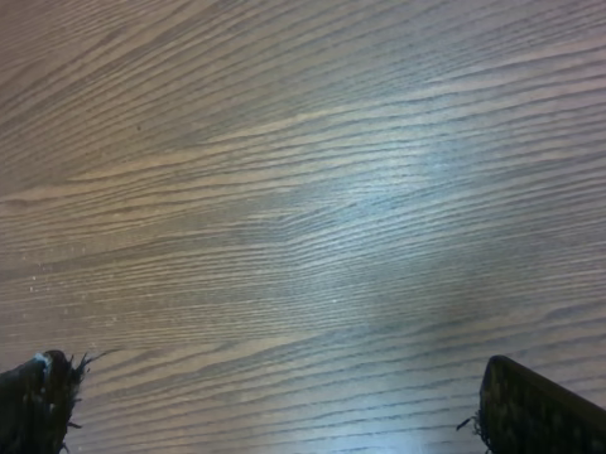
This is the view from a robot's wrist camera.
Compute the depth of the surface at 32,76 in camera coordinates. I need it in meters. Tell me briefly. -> The range from the camera to the surface at 32,76 is 0.377 m.
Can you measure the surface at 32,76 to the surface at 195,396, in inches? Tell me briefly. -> The 3D distance between the surface at 32,76 and the surface at 195,396 comes to 13.2 in.
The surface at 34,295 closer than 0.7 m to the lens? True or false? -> true
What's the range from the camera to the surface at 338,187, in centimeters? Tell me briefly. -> The distance from the camera to the surface at 338,187 is 30.3 cm.
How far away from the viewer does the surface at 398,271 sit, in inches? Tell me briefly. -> From the viewpoint of this photo, the surface at 398,271 is 11.5 in away.
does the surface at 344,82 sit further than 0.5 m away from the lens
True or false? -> false
